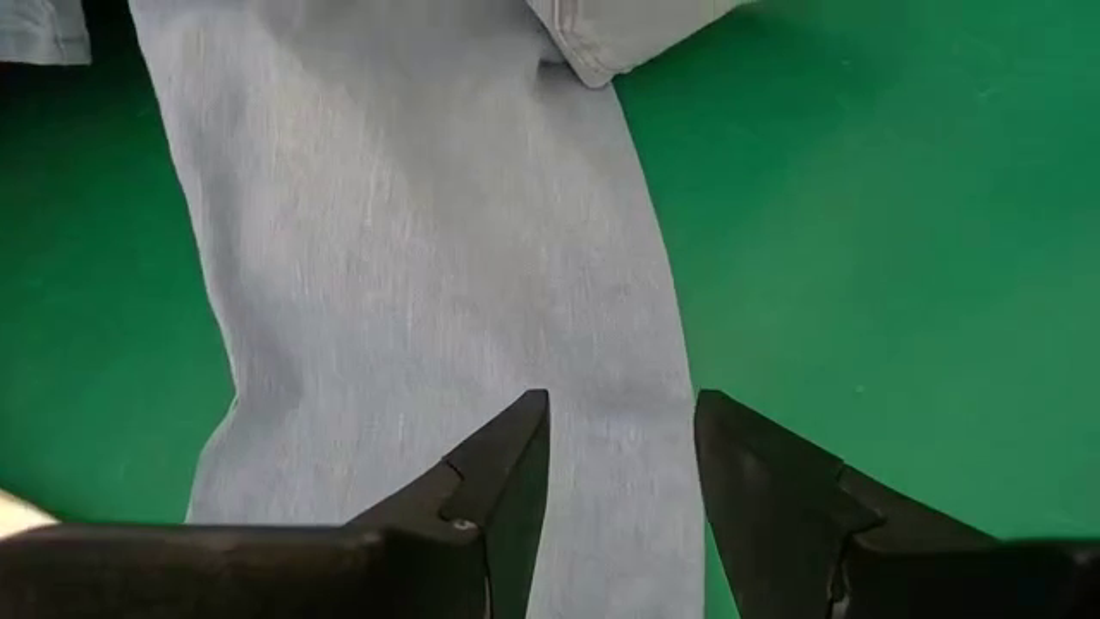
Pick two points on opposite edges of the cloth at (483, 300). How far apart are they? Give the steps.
Actual size ≈ 20.9 cm
Opposite edges: (222, 330), (669, 279)
Size in the image = √((669 - 222)² + (330 - 279)²) = 450 px
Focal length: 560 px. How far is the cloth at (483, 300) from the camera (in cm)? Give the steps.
Depth = focal length · actual size / size in the image = 560 · 20.9 / 450 = 26.0 cm
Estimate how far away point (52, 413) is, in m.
0.253
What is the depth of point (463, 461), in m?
0.073
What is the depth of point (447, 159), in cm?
28.2
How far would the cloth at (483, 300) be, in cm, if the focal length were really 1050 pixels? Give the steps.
Depth = focal length · actual size / size in the image = 1050 · 20.9 / 450 = 48.8 cm
